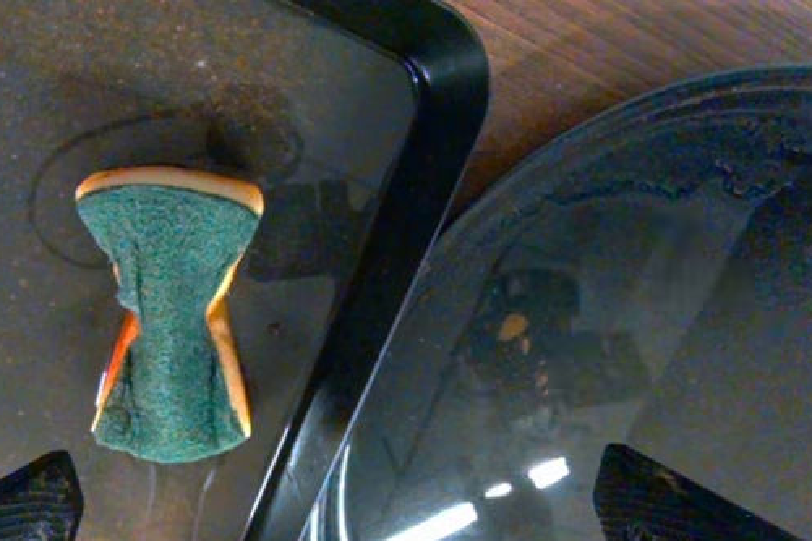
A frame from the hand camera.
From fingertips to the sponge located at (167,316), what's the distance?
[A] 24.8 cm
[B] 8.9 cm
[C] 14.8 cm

[B]

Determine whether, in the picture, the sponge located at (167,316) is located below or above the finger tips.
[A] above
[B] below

[A]

